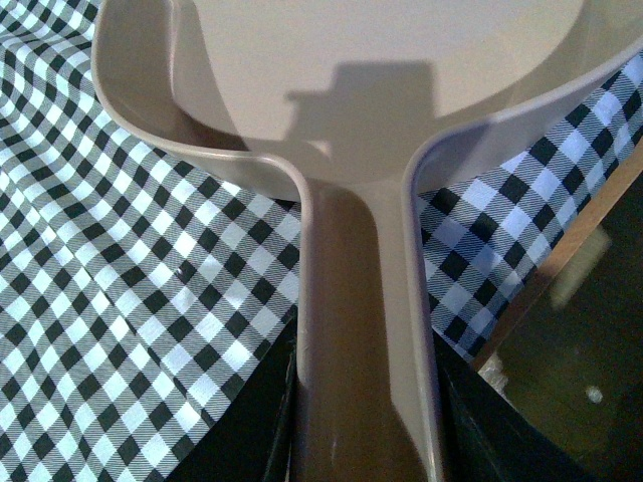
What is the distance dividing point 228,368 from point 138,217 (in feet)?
0.32

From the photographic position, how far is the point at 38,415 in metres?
0.21

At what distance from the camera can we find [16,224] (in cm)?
24.5

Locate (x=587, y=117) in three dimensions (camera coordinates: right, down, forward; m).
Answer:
(0.116, -0.056, 0.173)

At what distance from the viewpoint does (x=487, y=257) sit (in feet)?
0.57

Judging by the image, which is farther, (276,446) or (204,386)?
(204,386)

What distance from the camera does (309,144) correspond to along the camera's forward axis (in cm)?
17.5

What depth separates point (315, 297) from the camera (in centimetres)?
8.8

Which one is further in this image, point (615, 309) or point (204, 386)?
point (615, 309)

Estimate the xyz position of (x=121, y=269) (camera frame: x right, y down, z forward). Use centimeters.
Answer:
(-10.4, 1.2, 20.8)

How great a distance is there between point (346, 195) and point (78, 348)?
0.592ft

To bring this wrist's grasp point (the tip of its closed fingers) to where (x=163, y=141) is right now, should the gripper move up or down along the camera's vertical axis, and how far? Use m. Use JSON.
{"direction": "up", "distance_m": 0.051}

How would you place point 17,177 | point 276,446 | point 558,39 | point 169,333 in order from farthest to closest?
point 17,177 > point 169,333 > point 558,39 > point 276,446

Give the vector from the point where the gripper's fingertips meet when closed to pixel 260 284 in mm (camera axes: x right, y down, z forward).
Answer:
(-37, -4, 85)

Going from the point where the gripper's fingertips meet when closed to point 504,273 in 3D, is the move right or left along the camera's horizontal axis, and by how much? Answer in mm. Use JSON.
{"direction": "right", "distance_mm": 72}

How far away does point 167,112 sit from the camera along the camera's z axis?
18.1 cm

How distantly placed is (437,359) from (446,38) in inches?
5.85

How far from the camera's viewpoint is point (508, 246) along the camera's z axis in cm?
17.4

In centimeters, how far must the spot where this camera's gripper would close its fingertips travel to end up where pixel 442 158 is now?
5.0

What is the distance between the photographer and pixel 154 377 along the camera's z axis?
0.19 meters

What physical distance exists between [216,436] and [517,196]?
158 mm

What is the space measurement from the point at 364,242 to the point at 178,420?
0.14 m

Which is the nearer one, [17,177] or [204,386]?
[204,386]

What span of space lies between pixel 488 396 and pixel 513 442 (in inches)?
0.40

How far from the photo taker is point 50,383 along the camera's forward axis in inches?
8.24

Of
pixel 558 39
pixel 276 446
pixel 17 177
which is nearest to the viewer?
pixel 276 446

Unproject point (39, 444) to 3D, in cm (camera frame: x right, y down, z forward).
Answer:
(-14.4, 10.1, 20.4)
